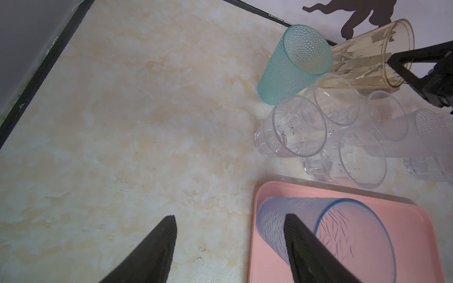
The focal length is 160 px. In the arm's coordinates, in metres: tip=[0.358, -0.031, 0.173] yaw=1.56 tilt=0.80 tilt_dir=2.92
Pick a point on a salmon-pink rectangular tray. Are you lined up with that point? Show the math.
Salmon-pink rectangular tray: at (406, 221)
Spot straight below the gripper: (206, 203)
Error right in the picture ≈ 0.402 m
Error up in the picture ≈ -0.043 m
Picture right, in the arm's axes = (cos(yaw), sin(yaw)) = (cos(1.56), sin(1.56)) = (0.011, 1.000)
Picture up, in the arm's axes = (-sin(yaw), cos(yaw)) = (-1.000, 0.011)
Move = error right · picture right + error up · picture up = 0.402 · (0.011, 1.000) + (-0.043) · (-1.000, 0.011) = (0.047, 0.402) m
New position = tip + move = (0.358, -0.031) + (0.047, 0.402) = (0.405, 0.371) m
Length of the move = √(0.047² + 0.402²) = 0.405 m
Lined up (within 0.02 m)? 0.405 ≥ 0.02, so no
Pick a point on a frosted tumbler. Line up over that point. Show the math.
Frosted tumbler: at (293, 74)
Spot straight below the gripper: (206, 203)
Error right in the picture ≈ 0.106 m
Error up in the picture ≈ 0.161 m
Picture right, in the arm's axes = (cos(yaw), sin(yaw)) = (cos(1.56), sin(1.56)) = (0.011, 1.000)
Picture up, in the arm's axes = (-sin(yaw), cos(yaw)) = (-1.000, 0.011)
Move = error right · picture right + error up · picture up = 0.106 · (0.011, 1.000) + 0.161 · (-1.000, 0.011) = (-0.160, 0.108) m
New position = tip + move = (0.358, -0.031) + (-0.160, 0.108) = (0.198, 0.077) m
Length of the move = √((-0.160)² + 0.108²) = 0.193 m
Lined up to begin with (within 0.02 m)? 0.193 ≥ 0.02, so no
